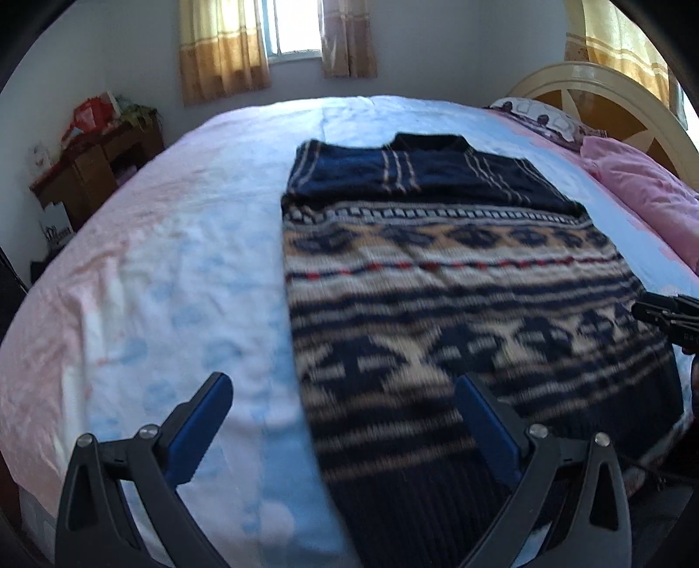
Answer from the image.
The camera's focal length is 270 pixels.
In terms of distance to the camera, between pixel (x=261, y=464) and pixel (x=287, y=208) the larger belongs to pixel (x=287, y=208).
From pixel (x=219, y=378) to pixel (x=535, y=129) it is 1385 millimeters.
In terms of distance to the camera, between pixel (x=508, y=146) and pixel (x=216, y=208) the larger belongs to pixel (x=508, y=146).
A straight line from pixel (x=261, y=464) to pixel (x=287, y=208) would be 250 millimeters long.
Seen from the camera, pixel (x=219, y=378) lies at a depth of 97 millimeters.
Of pixel (x=535, y=129) and pixel (x=434, y=464), the lower depth value goes to pixel (x=434, y=464).
From pixel (x=434, y=464) to pixel (x=508, y=146) it is 757 millimeters.
